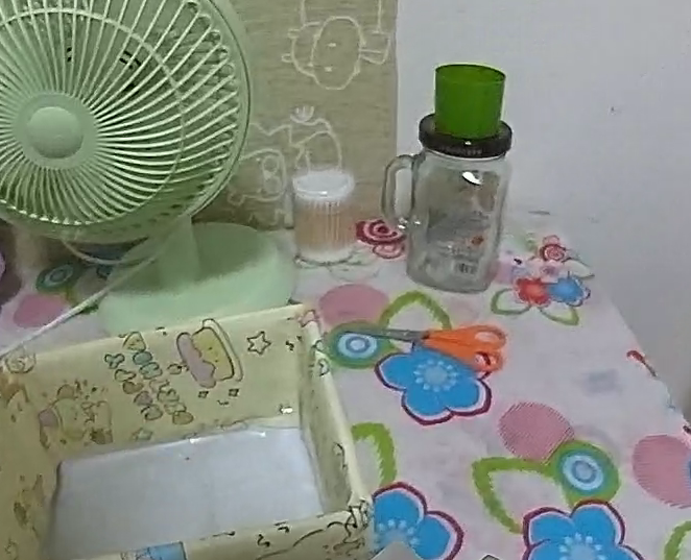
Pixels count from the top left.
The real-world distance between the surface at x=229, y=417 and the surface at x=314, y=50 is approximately 34.1cm.
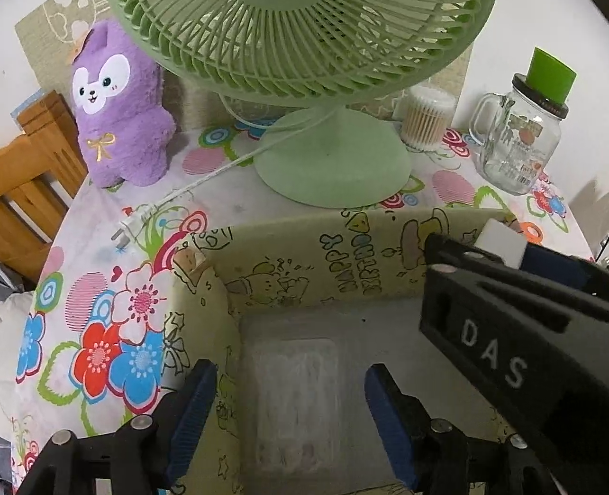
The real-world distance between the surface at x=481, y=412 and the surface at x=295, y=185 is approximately 25.6cm.
